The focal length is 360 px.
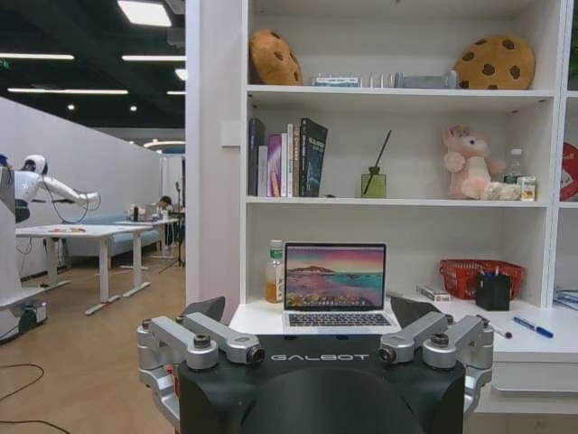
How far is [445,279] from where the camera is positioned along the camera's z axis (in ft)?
4.321

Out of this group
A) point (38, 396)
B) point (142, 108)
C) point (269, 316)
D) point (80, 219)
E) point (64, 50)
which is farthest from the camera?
point (142, 108)

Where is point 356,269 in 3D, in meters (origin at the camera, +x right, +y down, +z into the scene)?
(0.193, 0.139, 1.050)

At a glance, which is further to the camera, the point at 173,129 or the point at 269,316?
the point at 173,129

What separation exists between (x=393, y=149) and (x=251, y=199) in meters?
0.597

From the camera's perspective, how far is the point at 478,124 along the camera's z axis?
1.345 meters

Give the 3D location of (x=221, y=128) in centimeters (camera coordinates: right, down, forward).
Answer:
(-26.2, -35.6, 135.4)

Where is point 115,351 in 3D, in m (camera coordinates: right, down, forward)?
(-1.246, 0.913, 2.518)

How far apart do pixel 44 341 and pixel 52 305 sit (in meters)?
0.957

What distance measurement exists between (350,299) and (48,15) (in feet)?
19.925

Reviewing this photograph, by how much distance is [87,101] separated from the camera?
6761 mm

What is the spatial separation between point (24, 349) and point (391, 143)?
9.325 feet

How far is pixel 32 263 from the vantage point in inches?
170.60

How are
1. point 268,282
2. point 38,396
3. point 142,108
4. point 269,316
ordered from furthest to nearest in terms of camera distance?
point 142,108 → point 38,396 → point 268,282 → point 269,316

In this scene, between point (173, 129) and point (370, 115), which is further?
point (173, 129)

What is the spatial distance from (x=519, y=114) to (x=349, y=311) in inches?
37.20

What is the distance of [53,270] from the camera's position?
13.396 feet

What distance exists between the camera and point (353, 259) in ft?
3.434

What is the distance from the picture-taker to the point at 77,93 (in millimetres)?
6230

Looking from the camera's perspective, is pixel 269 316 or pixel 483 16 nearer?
pixel 269 316

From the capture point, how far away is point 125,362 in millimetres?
2364

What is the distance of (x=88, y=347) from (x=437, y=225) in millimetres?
2516

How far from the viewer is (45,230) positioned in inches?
137.65
